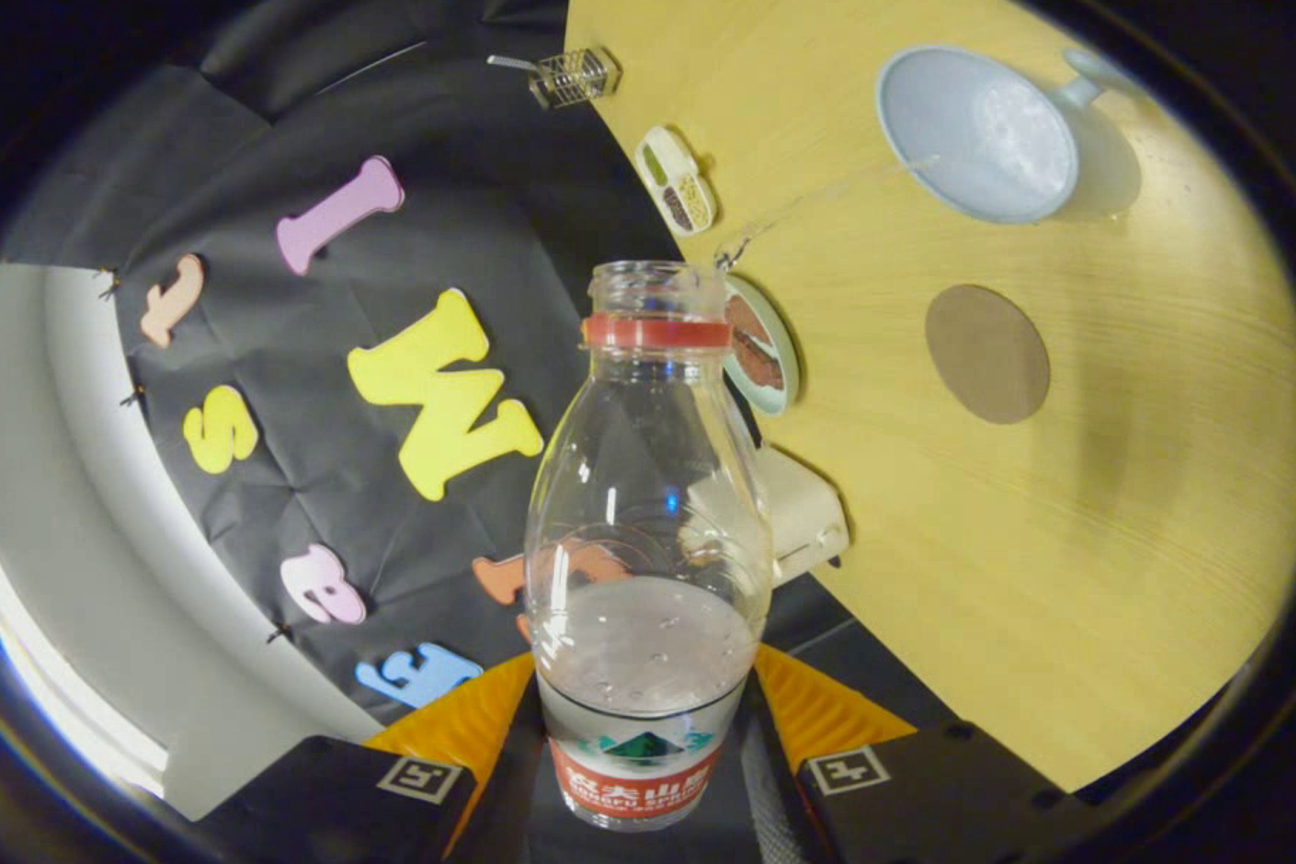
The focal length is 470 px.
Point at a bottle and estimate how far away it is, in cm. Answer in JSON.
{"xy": [650, 534], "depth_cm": 8.7}
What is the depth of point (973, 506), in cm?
32.5
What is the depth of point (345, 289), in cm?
67.1
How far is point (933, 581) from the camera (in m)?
0.446
